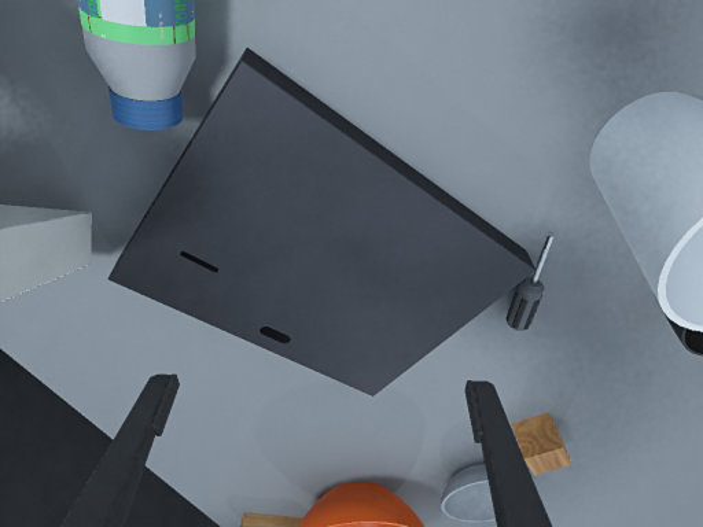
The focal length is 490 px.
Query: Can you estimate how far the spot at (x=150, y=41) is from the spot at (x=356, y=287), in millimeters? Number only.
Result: 171
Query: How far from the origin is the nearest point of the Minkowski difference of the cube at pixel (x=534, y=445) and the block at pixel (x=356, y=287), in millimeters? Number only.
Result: 150
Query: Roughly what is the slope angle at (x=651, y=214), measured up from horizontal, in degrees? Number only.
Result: 82
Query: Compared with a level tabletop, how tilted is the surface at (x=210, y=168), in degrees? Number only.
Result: 0
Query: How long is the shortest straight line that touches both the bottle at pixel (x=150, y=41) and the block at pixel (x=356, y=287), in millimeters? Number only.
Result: 8
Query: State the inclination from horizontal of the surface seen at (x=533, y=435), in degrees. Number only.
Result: 90
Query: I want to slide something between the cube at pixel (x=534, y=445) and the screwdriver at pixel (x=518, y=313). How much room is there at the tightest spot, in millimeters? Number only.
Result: 133
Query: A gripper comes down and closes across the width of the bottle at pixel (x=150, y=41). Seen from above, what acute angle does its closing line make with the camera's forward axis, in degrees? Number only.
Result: 80
